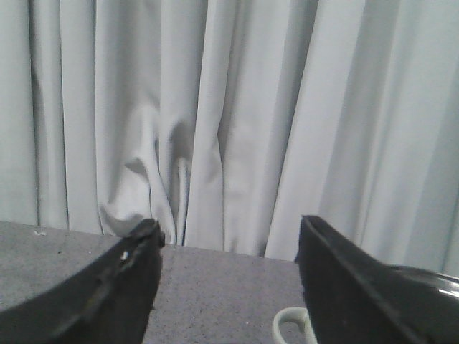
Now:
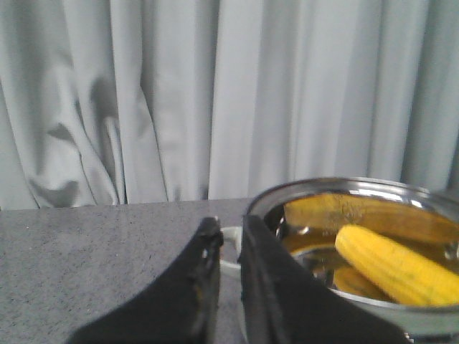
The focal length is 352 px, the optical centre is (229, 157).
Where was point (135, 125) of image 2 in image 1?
[206, 170]
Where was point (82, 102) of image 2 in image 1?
[161, 141]
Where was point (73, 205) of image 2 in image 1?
hidden
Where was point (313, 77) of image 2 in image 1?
[396, 147]
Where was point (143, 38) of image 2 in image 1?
[227, 89]
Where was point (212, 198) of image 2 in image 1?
[269, 257]
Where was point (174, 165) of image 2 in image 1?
[236, 215]
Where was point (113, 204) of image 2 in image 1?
[171, 244]
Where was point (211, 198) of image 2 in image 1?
[267, 256]
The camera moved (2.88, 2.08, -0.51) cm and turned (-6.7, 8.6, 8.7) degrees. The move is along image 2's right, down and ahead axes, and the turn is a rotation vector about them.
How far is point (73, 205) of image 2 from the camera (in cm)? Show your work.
Match in image 1: hidden, so can't triangulate
Depth: about 70.0 cm
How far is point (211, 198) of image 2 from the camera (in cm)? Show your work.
Match in image 1: (267, 256)
Lens distortion: small
Corrected for the turn = (267, 256) rotated by (6.7, -8.6, -8.7) degrees = (225, 210)
Parallax in x = 225 - 211 = 14 px
Pixels from centre = 225 - 229 = -4 px
Depth = (focal length * move right - pixels from centre * move ahead) / parallax = (352 * 2.88 - (-4) * (-0.51)) / 14 = (1013.76 - 2.04) / 14 = 1011.72 / 14 = 72.3 cm
